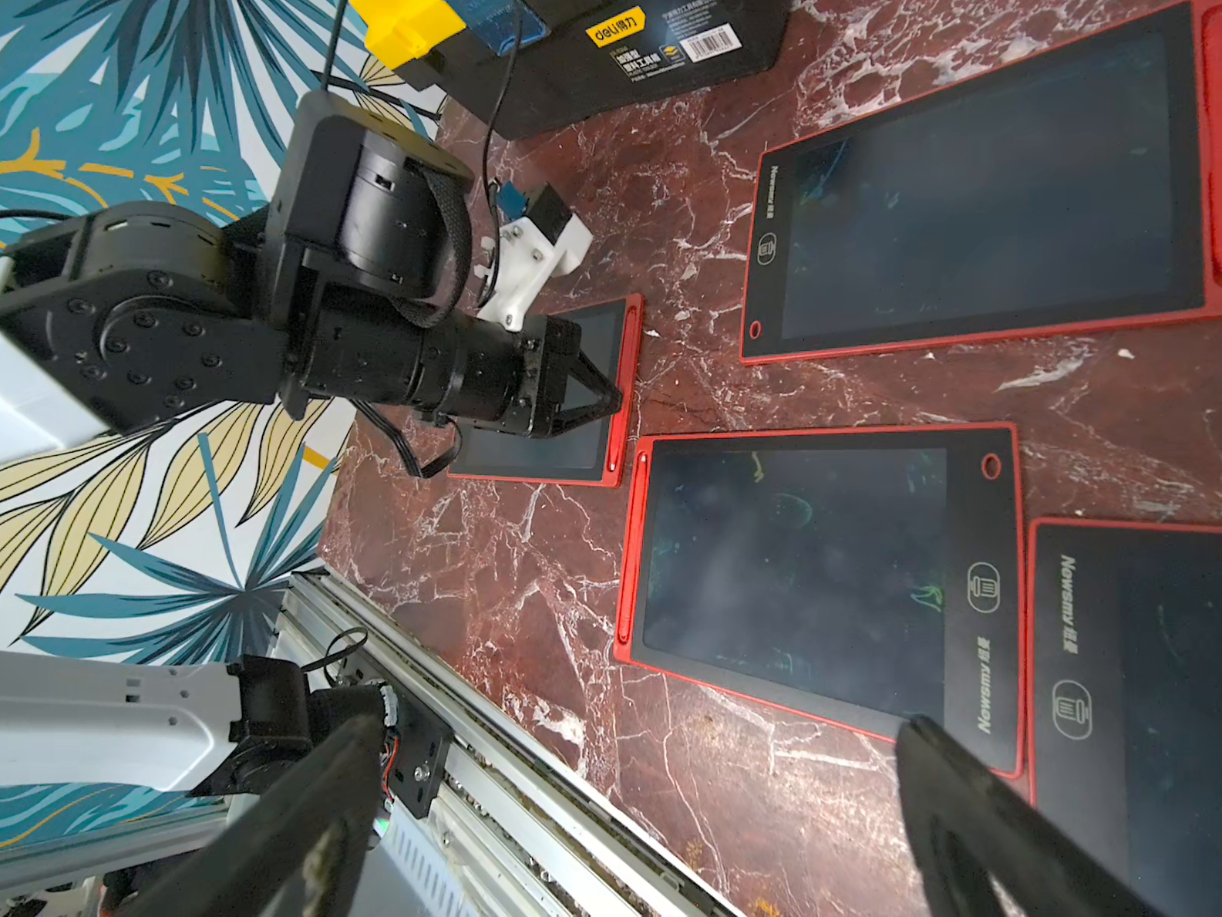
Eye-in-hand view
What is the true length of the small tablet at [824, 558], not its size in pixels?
0.222 m

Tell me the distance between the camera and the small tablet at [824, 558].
0.281 m

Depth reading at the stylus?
0.226 m

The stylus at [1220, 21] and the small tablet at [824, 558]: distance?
0.280 m

